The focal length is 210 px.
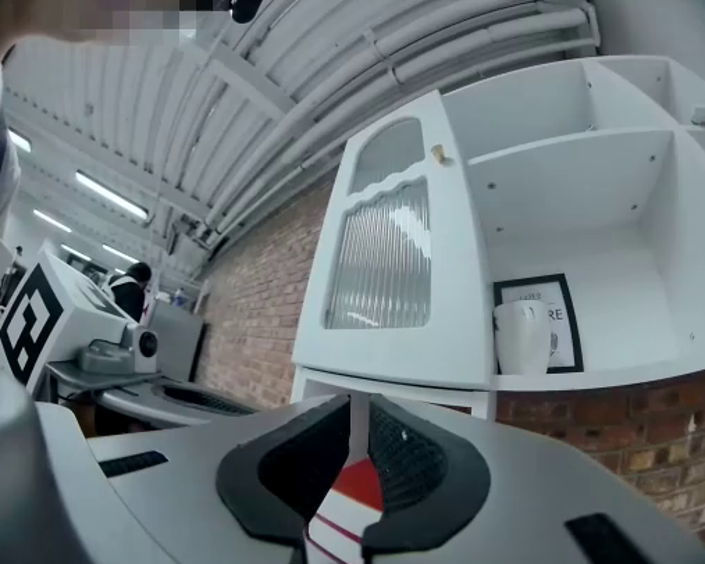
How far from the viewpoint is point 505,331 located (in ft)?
0.752

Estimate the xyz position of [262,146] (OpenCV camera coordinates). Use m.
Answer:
(-0.614, -0.935, 1.240)

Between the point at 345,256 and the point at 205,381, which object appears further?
the point at 205,381

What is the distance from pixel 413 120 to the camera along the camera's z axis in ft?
1.370

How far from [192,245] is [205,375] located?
2.316 metres

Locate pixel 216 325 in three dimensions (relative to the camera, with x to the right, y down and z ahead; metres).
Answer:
(-1.265, 0.397, 1.717)

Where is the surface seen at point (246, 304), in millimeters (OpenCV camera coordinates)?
(-754, 159, 1395)

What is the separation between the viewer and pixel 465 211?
242 millimetres

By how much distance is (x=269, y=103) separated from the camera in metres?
1.112

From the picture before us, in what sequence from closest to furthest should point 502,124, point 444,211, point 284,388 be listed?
1. point 444,211
2. point 502,124
3. point 284,388

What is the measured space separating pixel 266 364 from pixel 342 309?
0.847 metres

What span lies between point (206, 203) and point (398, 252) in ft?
10.264

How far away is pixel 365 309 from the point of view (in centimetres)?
29.7

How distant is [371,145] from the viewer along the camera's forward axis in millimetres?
494

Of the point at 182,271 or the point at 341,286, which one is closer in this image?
the point at 341,286

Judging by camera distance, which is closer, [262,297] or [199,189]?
[262,297]

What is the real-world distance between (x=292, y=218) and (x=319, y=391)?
136.1 centimetres

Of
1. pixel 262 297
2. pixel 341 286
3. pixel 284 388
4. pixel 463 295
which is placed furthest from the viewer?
pixel 262 297

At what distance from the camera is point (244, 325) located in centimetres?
130.0

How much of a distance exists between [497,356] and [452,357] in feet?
0.350

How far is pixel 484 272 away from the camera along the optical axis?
20.8cm

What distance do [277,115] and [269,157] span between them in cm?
41.2

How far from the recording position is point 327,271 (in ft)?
1.223
